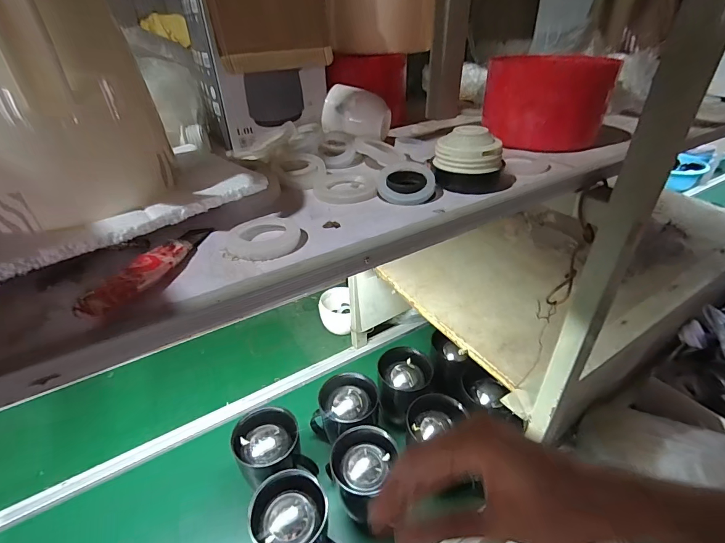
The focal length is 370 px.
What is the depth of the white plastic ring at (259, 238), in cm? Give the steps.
Edge pixels: (225, 245), (301, 234)
Actual size ≈ 6.3 cm
Apparent size = sqrt((301 - 225)^2 + (245 - 234)^2) = 77 px
Distance from the camera = focal length * actual size / apparent size = 370 * 6.3 / 77 = 30.3 cm
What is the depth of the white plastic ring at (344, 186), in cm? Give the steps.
Edge pixels: (313, 191), (376, 187)
Actual size ≈ 6.6 cm
Apparent size = sqrt((376 - 313)^2 + (191 - 187)^2) = 63 px
Distance from the camera = focal length * actual size / apparent size = 370 * 6.6 / 63 = 38.8 cm
